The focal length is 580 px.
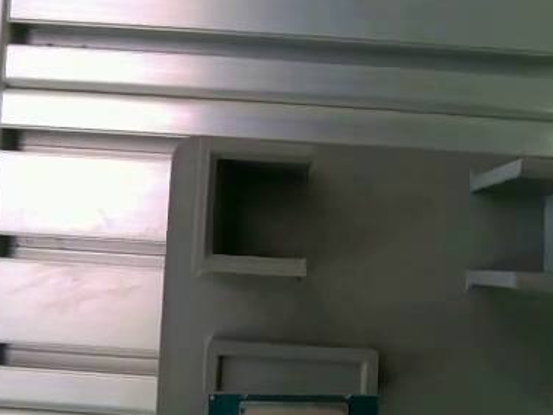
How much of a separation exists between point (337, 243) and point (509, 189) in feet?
0.198

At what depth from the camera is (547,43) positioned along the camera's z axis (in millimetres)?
223

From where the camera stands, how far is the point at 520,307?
20.8 cm

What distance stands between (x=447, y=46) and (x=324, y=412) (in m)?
0.144

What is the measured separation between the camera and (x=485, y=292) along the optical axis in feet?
0.681

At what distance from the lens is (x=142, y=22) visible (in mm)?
219

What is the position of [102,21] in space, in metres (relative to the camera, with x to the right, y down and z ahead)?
(-0.065, -0.070, 0.218)

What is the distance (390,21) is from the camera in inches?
8.72

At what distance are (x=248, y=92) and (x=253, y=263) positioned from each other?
0.078 meters

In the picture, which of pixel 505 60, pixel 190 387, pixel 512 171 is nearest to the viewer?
pixel 512 171

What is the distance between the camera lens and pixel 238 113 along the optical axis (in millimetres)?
218

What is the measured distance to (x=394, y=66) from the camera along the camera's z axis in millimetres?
221

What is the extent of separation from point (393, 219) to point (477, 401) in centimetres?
7.1

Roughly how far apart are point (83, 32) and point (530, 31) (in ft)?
0.552

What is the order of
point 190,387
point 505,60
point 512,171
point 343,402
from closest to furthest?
point 343,402, point 512,171, point 190,387, point 505,60

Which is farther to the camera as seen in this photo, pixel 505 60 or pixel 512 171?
pixel 505 60

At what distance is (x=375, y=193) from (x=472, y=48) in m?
0.067

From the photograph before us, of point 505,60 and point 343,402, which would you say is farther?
point 505,60

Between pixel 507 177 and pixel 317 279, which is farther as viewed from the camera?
pixel 317 279

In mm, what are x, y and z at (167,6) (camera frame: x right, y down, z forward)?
(-41, -75, 219)

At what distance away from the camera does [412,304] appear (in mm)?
206

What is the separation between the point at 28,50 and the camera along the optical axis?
21.8 centimetres

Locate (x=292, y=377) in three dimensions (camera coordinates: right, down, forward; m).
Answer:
(0.005, 0.057, 0.193)
